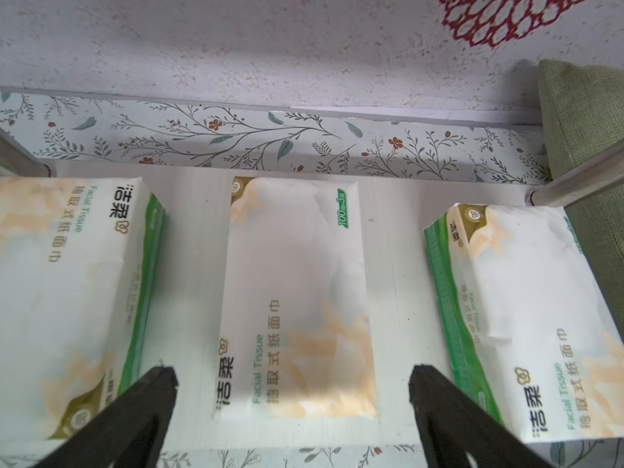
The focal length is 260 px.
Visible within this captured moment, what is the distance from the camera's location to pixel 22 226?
0.139 meters

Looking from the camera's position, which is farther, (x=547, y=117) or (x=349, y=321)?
(x=547, y=117)

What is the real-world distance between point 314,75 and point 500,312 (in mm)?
312

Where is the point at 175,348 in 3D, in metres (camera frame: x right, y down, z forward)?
(-0.095, 0.074, 0.179)

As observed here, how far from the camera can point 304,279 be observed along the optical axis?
15.0cm

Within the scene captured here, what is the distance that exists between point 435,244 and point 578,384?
10.2 centimetres

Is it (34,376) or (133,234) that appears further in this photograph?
(133,234)

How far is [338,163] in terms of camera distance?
1.062 feet

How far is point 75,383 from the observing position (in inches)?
4.88

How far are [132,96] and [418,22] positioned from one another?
36.8cm

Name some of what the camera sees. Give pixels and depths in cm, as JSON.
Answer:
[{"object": "far-end pack", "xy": [44, 284], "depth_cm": 13.0}, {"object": "pillow-end pack", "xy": [531, 316], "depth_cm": 15.7}]

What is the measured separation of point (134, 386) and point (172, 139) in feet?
0.982

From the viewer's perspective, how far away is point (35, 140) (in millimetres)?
285

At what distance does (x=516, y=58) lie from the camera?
32.4 centimetres

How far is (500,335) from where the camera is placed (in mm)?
157

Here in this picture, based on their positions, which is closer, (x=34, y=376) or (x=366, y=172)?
(x=34, y=376)

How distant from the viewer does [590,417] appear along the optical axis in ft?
0.457

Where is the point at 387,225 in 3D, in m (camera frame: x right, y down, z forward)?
(0.065, -0.007, 0.230)
